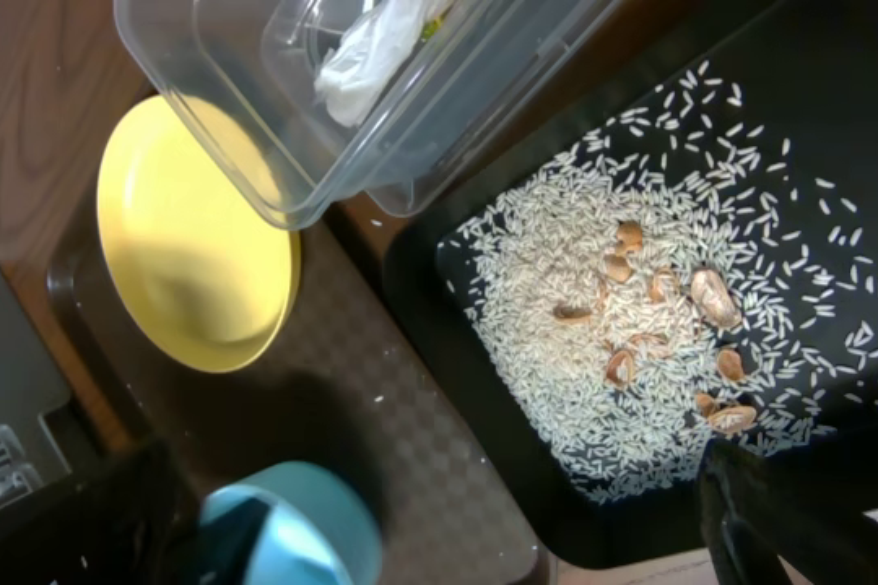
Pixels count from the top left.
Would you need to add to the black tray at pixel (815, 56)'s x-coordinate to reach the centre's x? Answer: No.
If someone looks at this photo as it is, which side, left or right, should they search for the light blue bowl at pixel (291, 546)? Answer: Left.
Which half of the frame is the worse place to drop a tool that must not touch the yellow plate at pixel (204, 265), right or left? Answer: Left.
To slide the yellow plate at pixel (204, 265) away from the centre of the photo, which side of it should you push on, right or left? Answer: Right.
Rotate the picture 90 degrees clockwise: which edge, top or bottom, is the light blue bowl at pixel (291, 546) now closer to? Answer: Top.
